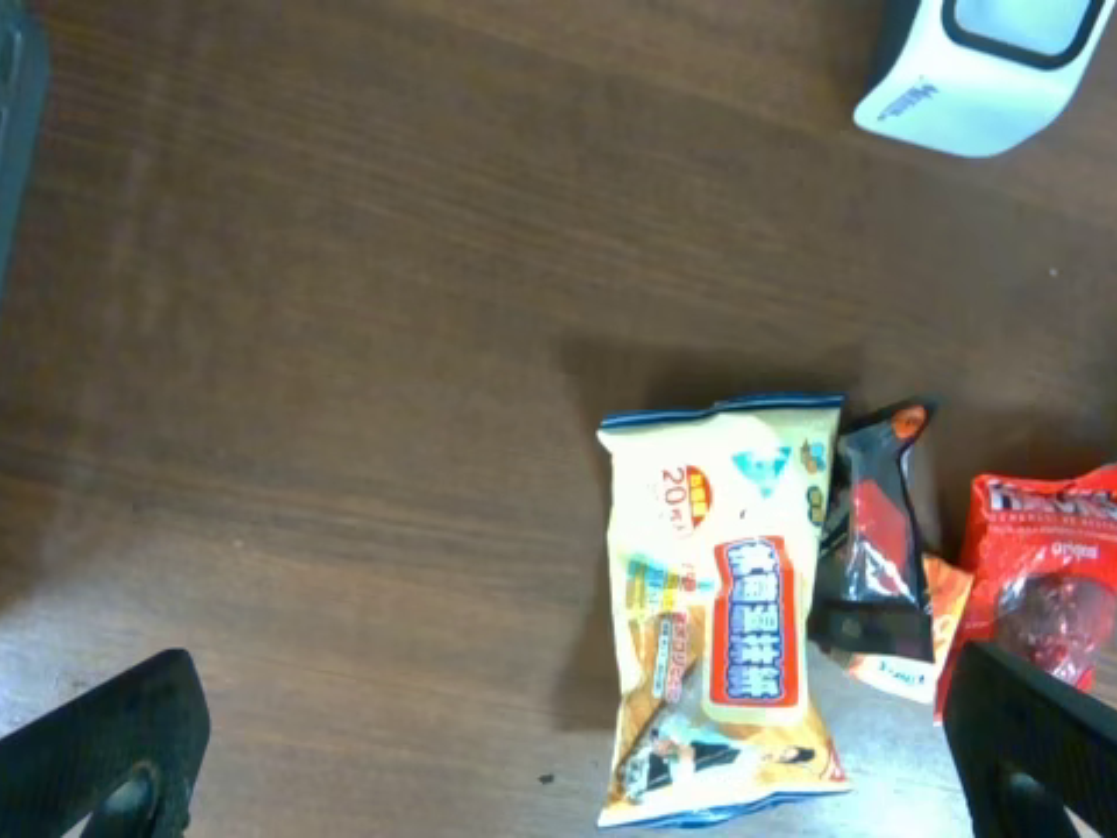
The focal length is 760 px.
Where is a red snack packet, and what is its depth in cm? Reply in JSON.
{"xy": [1053, 527], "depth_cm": 39.8}
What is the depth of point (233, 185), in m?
0.366
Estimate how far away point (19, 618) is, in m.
0.368
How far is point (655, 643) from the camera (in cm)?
37.9
